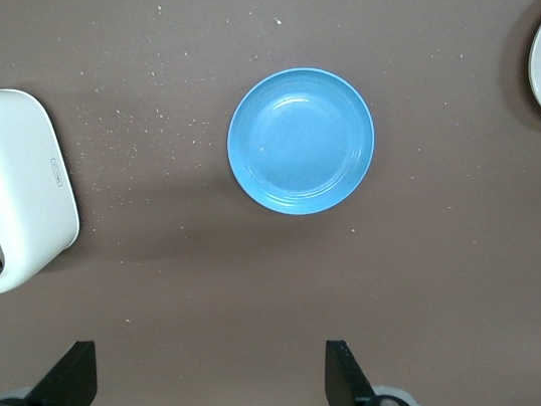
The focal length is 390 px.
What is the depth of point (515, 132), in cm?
55.0
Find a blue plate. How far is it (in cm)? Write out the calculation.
Position in the image: (301, 130)
Edge pixels: (248, 194), (353, 89)
Size in pixels = sqrt((353 - 248)^2 + (194 - 89)^2) = 148 px
Real size: about 19.7 cm
Depth = focal length * real size / size in pixels = 390 * 19.7 / 148 = 51.9 cm
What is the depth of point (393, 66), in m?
0.52
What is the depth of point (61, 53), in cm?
51.0
